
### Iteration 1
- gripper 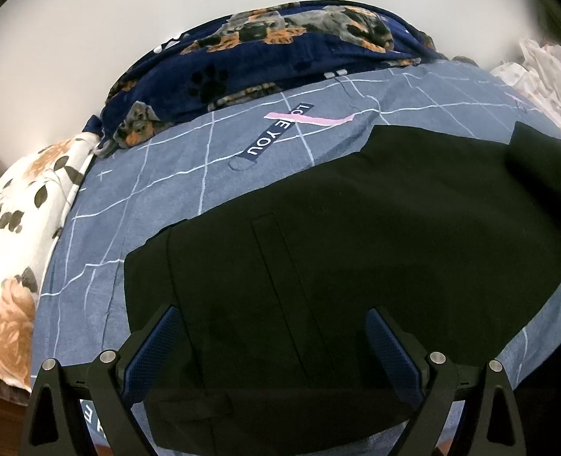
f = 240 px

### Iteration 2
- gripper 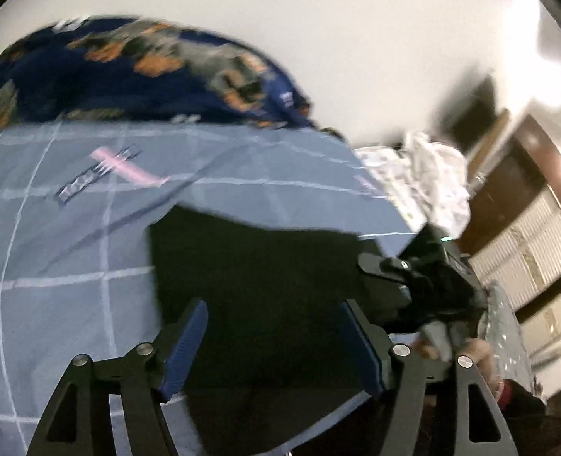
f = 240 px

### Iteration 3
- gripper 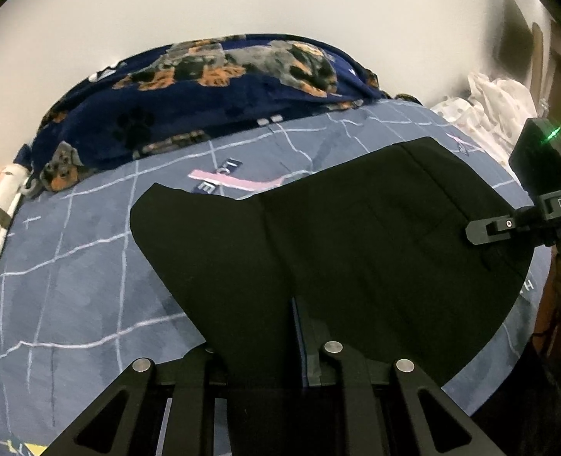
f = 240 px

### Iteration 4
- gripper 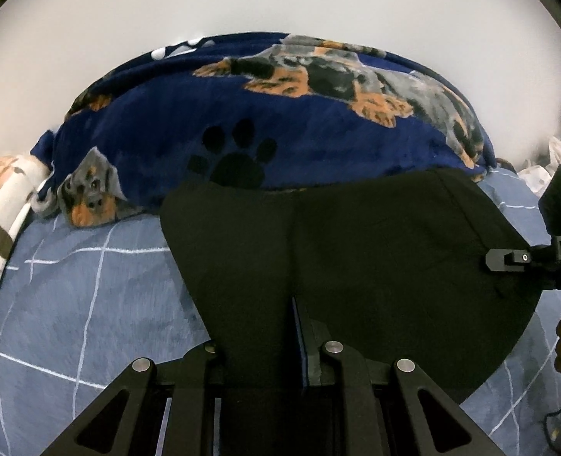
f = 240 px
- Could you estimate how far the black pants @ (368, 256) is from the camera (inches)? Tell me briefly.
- The camera is 6 in from the black pants @ (368, 256).
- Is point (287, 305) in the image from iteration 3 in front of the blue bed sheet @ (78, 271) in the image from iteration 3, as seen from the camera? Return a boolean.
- true
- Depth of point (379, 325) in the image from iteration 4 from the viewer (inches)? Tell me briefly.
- Roughly 5 in.
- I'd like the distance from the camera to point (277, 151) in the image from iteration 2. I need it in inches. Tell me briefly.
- The camera is 19 in from point (277, 151) in the image from iteration 2.
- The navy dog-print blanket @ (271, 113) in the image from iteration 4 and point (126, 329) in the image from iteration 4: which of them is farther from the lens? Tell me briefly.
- The navy dog-print blanket @ (271, 113) in the image from iteration 4 is the farther one.
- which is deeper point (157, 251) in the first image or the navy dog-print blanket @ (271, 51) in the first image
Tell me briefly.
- The navy dog-print blanket @ (271, 51) in the first image is further.
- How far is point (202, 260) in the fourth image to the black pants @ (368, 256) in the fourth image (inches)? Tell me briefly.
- About 4 in apart.
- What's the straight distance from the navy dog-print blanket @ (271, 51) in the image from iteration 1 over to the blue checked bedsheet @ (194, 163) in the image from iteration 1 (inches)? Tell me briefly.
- Estimated: 10 in.
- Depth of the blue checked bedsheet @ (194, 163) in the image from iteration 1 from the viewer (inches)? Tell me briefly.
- The camera is 11 in from the blue checked bedsheet @ (194, 163) in the image from iteration 1.
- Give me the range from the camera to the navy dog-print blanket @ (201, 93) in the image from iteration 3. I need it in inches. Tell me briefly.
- Its depth is about 13 in.
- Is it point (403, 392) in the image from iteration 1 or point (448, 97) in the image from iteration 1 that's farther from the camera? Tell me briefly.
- Point (448, 97) in the image from iteration 1.
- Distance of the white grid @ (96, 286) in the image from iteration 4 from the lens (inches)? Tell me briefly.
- Its depth is about 6 in.
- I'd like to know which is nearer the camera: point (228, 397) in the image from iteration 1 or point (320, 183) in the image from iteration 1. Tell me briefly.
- Point (228, 397) in the image from iteration 1 is nearer.
